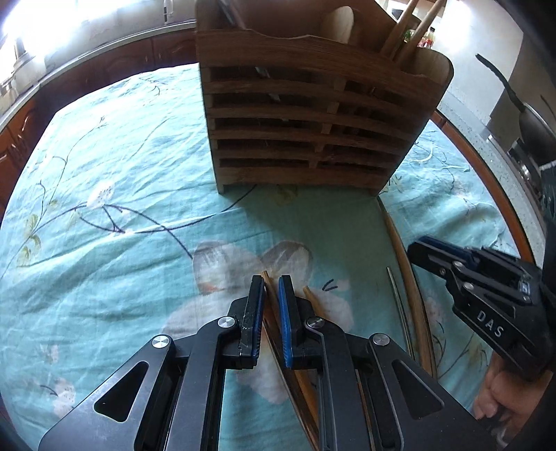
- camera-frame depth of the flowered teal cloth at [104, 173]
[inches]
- 6 in
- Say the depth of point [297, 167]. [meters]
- 0.14 m
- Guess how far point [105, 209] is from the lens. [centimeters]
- 14 cm
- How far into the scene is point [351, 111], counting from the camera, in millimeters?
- 105 mm
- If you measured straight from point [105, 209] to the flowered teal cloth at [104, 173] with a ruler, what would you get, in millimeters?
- 49 mm
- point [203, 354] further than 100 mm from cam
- No
